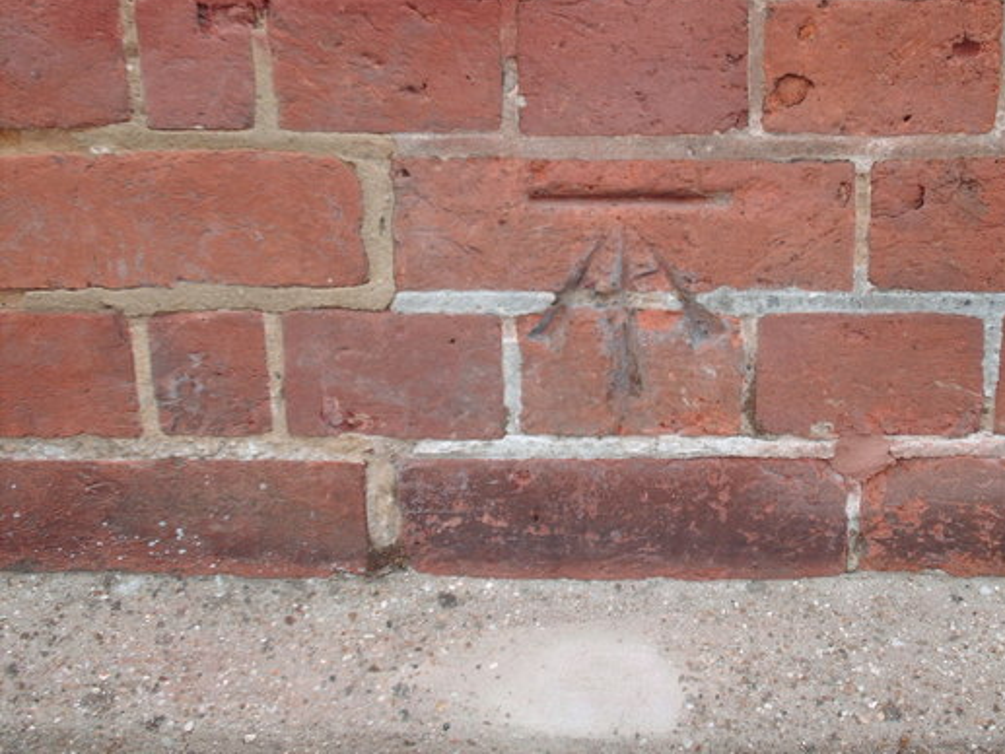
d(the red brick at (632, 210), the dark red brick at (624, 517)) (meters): 0.157
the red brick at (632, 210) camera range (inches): 24.7
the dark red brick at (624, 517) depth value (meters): 0.657
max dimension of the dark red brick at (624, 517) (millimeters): 223
